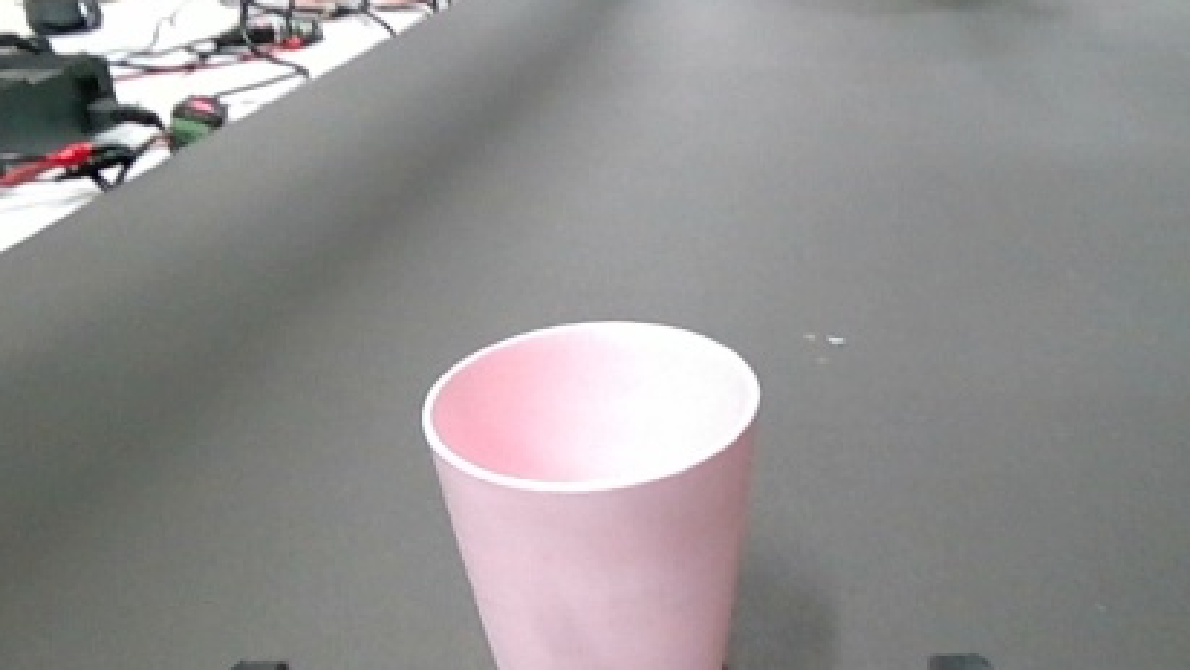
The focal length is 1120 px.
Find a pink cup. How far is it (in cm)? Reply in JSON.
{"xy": [587, 443], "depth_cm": 29.6}
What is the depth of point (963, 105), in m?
0.791
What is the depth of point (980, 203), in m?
0.608
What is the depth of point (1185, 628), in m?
0.301
